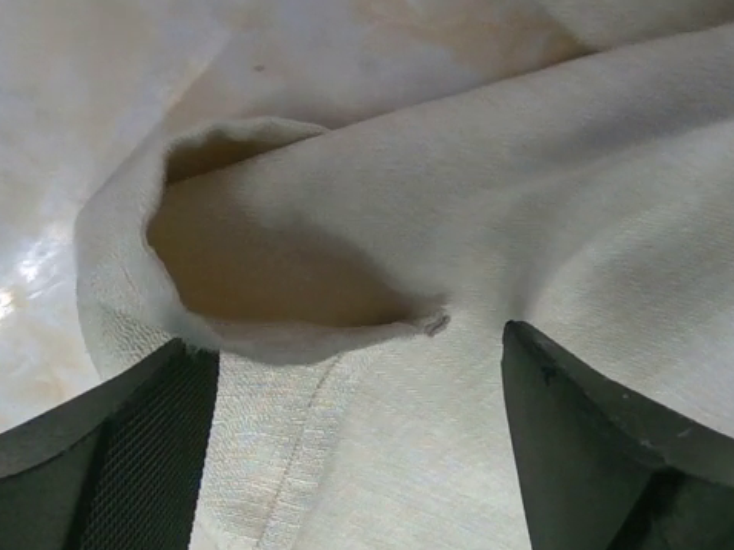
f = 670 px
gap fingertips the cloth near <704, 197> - 8.3cm
